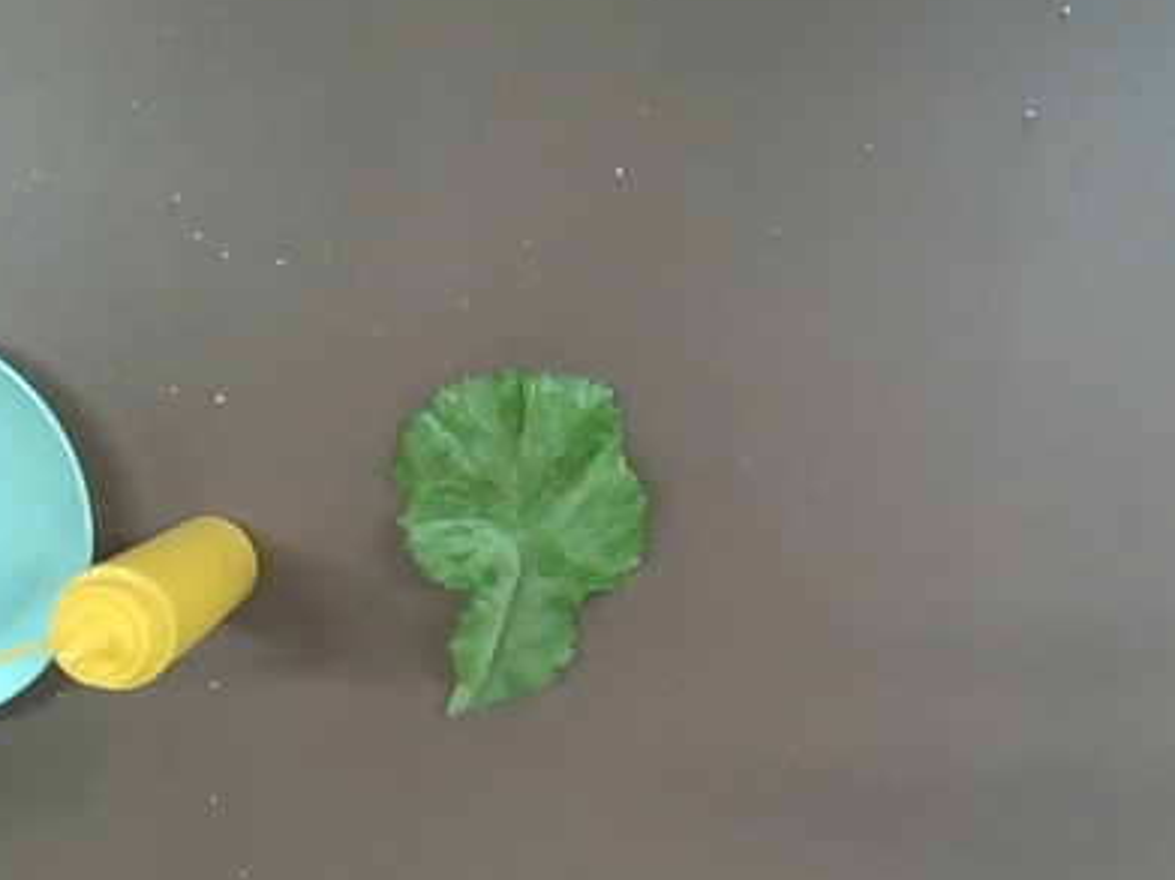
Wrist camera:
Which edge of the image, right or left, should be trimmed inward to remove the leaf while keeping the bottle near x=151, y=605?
right
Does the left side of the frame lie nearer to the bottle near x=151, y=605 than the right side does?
yes
